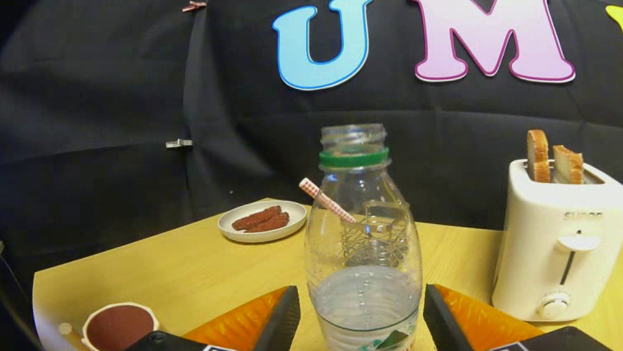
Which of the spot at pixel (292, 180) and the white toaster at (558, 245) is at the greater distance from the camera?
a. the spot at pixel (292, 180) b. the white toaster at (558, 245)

a

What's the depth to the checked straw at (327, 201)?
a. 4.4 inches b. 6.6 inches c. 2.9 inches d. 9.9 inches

a

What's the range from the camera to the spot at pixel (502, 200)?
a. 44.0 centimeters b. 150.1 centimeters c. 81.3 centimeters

a

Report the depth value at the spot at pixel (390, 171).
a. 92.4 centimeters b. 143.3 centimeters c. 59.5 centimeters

c

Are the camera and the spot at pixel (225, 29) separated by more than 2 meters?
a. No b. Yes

a

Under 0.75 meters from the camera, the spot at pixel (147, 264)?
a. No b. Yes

b

